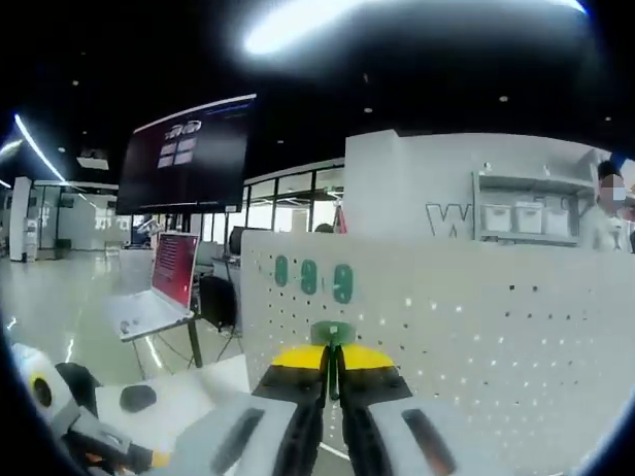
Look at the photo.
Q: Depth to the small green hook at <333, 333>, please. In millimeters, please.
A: 114 millimetres
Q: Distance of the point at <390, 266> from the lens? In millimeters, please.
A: 211 millimetres
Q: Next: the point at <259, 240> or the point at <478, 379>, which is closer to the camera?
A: The point at <478, 379>
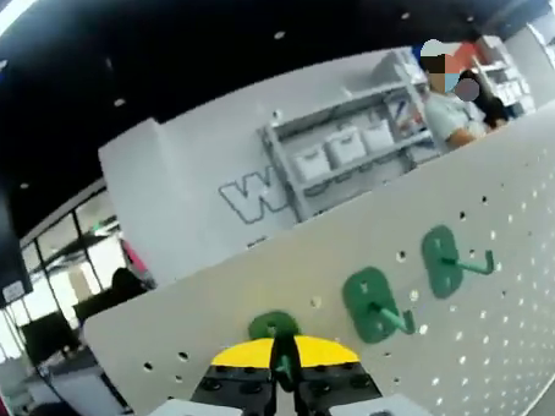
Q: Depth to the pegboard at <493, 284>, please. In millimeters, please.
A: 129 millimetres
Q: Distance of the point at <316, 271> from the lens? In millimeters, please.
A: 121 millimetres
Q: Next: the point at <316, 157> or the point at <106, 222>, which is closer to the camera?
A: The point at <316, 157>
